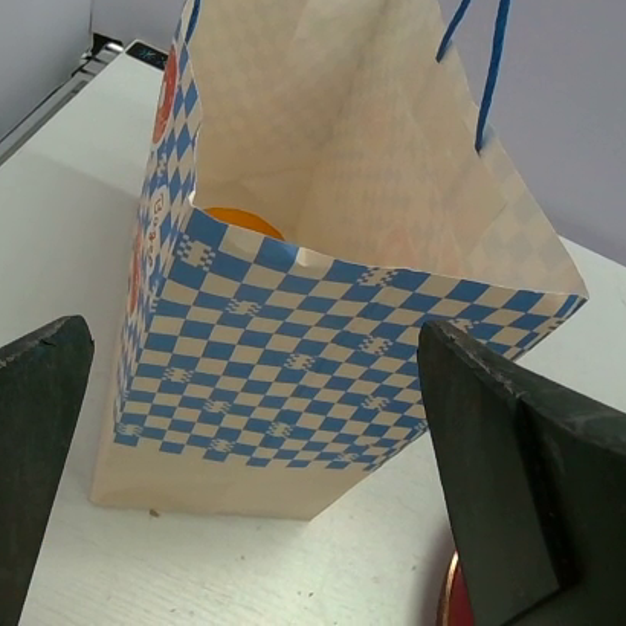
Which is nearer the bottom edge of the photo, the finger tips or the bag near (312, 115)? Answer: The finger tips are closer to the bottom edge than the bag near (312, 115).
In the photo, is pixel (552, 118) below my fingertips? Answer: No.
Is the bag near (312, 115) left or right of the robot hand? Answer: From what I can see, right.
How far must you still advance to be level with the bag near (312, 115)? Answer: That'd be 29.8 centimeters.
